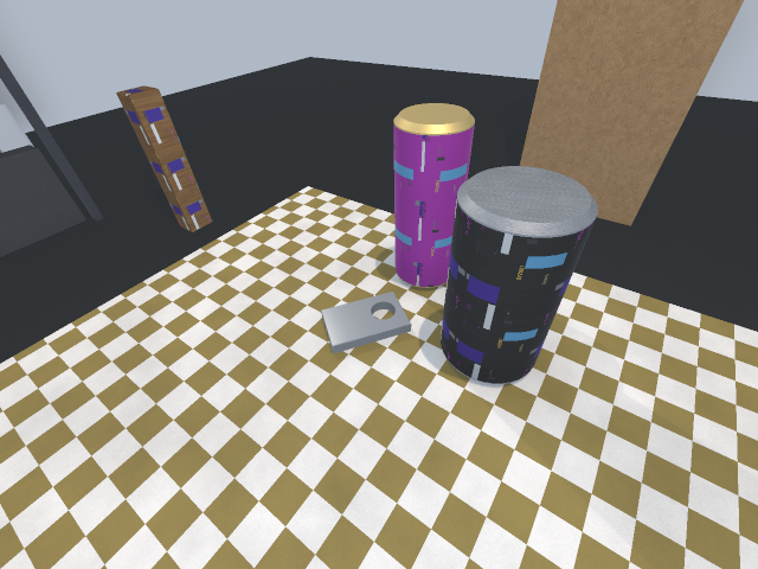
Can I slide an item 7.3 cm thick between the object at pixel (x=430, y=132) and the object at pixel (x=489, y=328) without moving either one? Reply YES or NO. NO
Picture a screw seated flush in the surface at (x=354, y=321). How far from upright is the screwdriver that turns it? 0°
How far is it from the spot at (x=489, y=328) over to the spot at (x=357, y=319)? 10.6 cm
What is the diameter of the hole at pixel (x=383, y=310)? 1.9 cm
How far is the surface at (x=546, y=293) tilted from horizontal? 90°
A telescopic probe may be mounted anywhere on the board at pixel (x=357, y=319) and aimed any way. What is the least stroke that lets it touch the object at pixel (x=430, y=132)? 1.8 cm
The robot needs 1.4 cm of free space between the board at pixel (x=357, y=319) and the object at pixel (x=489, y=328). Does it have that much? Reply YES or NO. YES
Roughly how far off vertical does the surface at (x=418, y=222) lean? 0°
